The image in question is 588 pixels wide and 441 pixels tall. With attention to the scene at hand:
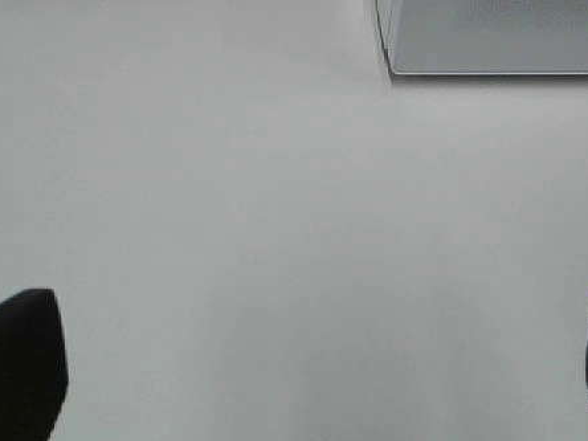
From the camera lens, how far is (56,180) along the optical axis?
453 mm

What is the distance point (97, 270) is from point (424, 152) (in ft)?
0.77

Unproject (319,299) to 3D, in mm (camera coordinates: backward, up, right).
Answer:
(-394, -47, 16)

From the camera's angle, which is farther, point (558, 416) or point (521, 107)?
point (521, 107)

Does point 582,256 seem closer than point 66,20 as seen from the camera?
Yes

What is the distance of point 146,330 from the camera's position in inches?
15.01

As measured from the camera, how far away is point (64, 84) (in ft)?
1.69

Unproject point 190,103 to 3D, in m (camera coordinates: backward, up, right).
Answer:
(-0.501, 0.090, -0.080)

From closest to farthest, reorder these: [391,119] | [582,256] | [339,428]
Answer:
[339,428] < [582,256] < [391,119]

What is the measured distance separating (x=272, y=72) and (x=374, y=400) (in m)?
0.28

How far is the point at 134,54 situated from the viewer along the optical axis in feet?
1.76

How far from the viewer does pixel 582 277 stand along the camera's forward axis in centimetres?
40.3

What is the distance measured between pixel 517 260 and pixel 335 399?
0.15 metres

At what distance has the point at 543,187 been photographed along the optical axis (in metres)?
0.44

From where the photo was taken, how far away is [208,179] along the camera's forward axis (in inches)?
17.87

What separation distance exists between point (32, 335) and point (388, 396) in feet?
0.89

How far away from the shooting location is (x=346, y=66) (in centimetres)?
52.8

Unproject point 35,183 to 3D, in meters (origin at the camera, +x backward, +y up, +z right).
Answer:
(-0.451, 0.026, -0.173)

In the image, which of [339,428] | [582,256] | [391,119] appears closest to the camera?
[339,428]

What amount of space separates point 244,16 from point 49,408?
49.7 cm

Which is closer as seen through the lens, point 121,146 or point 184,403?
point 184,403

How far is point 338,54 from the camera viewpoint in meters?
0.54
